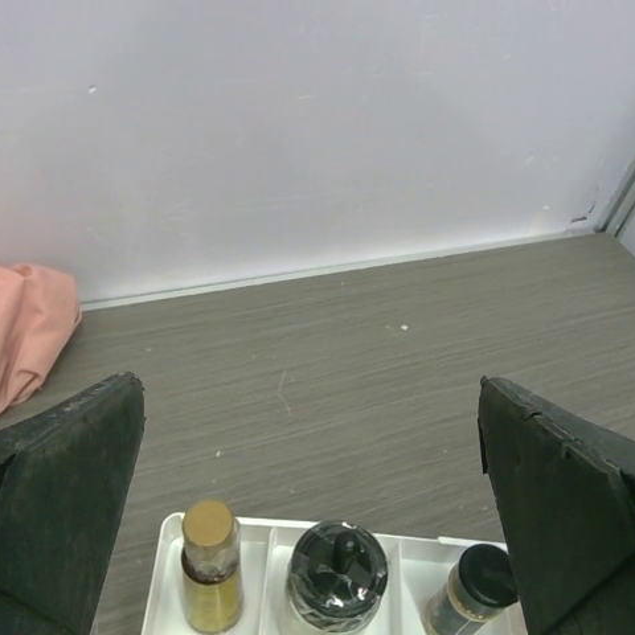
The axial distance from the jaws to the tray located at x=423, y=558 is 69 mm.
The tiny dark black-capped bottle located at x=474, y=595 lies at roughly 358 mm from the camera.
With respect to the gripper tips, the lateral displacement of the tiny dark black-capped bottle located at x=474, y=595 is 100 mm right.
